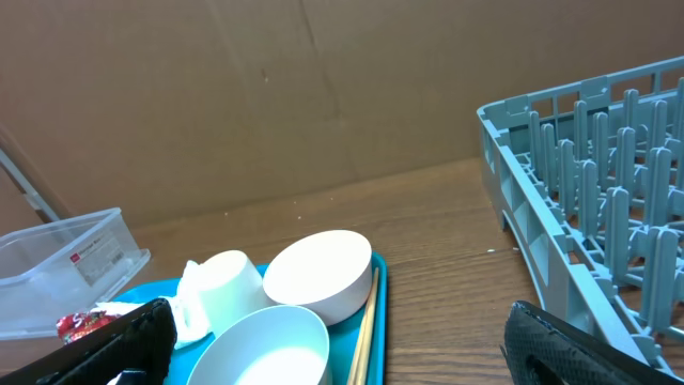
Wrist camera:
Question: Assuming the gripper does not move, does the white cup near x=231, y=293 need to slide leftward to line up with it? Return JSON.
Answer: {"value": false}

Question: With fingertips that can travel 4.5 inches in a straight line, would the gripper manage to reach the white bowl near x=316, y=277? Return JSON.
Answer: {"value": false}

